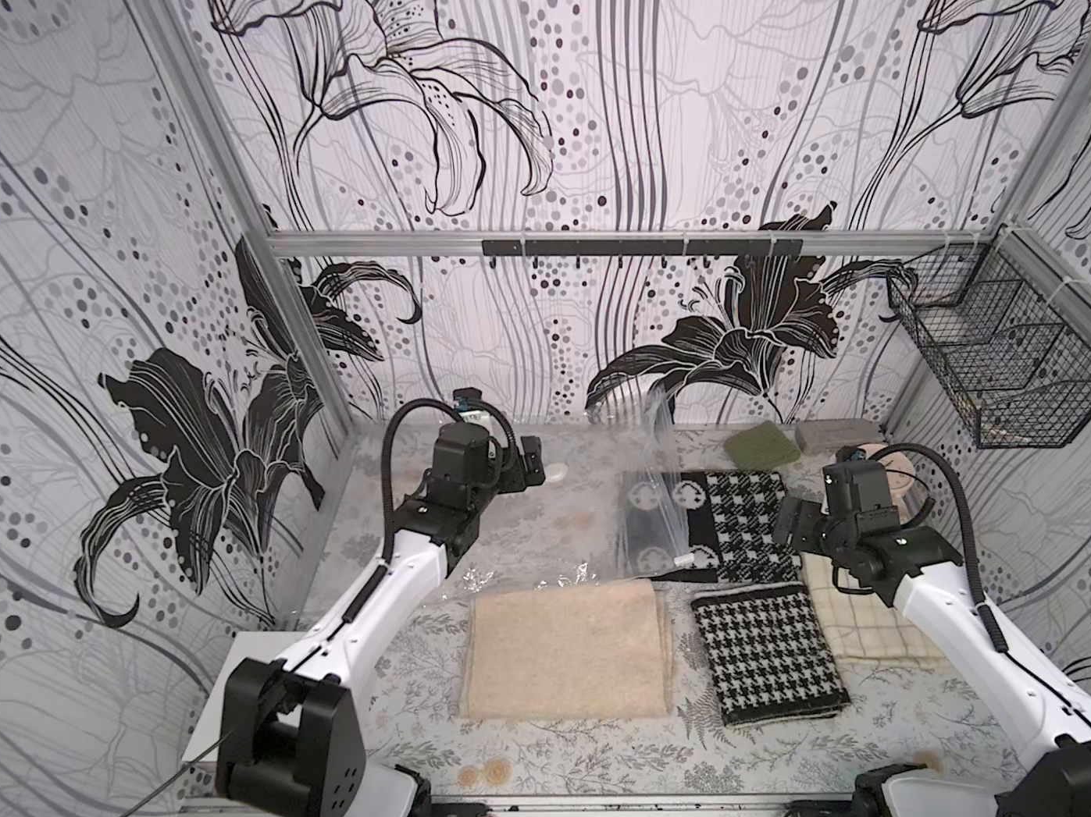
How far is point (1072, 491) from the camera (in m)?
0.81
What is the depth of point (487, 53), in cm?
75.3
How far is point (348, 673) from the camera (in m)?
0.45
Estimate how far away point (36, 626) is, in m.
0.57
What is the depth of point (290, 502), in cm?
105.4
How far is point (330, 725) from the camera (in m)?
0.42
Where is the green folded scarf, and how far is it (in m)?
(761, 446), 1.153 m
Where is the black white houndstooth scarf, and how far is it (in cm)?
(770, 657), 86.8 cm
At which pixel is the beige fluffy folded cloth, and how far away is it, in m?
(558, 651), 0.887 m
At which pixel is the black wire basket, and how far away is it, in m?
(1016, 348), 0.903 m
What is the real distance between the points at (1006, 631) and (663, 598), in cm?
53.3
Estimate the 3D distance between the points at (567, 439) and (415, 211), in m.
0.51
